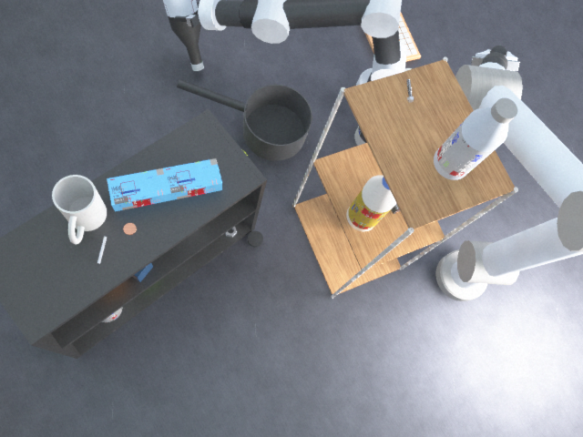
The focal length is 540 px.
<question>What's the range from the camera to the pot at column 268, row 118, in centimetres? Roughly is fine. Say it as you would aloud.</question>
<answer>one hundred forty-four centimetres</answer>
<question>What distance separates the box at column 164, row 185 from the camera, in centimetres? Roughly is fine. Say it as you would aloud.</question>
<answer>ninety-seven centimetres</answer>
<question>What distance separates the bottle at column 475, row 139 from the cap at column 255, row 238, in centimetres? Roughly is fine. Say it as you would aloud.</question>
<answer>seventy-one centimetres</answer>
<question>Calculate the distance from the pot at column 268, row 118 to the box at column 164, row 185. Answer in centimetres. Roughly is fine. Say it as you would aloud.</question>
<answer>fifty-four centimetres</answer>
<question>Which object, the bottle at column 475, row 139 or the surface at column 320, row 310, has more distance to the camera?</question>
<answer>the surface at column 320, row 310</answer>
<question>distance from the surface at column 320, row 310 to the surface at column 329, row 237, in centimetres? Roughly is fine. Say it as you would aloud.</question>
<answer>nineteen centimetres</answer>
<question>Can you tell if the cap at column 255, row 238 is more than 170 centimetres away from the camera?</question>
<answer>no</answer>
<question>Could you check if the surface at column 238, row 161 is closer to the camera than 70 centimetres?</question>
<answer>no</answer>
